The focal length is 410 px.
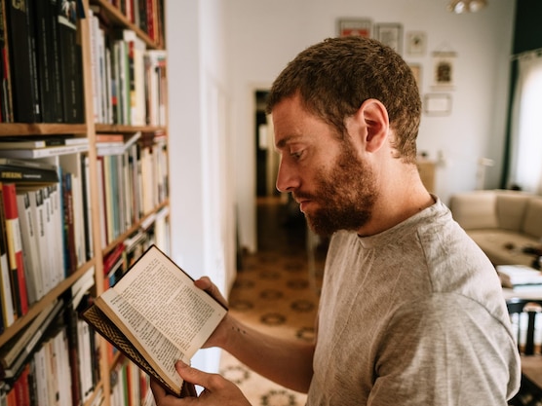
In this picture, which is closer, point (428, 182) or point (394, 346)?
point (394, 346)

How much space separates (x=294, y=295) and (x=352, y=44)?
10.9ft

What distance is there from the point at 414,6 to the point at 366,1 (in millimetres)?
621

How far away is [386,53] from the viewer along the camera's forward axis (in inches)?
30.3

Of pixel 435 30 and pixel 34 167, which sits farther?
pixel 435 30

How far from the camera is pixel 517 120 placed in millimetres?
5075

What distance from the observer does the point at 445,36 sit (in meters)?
5.21

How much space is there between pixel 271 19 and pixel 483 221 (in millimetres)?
3483

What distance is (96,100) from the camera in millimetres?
1184

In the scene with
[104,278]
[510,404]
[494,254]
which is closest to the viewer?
[104,278]

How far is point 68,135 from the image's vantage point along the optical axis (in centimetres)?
108

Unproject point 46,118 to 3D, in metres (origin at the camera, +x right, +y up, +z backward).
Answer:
(-0.46, 0.17, -0.84)

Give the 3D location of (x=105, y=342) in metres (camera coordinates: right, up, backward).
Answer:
(-0.48, -0.41, -1.20)

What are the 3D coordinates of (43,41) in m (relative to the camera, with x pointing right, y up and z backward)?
(-0.46, 0.33, -0.83)

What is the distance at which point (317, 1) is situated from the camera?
200 inches

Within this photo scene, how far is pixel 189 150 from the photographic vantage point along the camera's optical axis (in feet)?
7.03

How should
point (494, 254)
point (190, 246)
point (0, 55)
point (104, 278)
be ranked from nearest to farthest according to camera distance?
point (0, 55) < point (104, 278) < point (190, 246) < point (494, 254)

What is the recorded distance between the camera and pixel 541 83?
467cm

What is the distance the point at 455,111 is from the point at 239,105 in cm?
283

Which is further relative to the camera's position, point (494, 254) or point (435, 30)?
point (435, 30)

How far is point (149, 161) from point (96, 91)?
0.57 m

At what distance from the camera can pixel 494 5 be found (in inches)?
204

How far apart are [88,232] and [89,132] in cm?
26
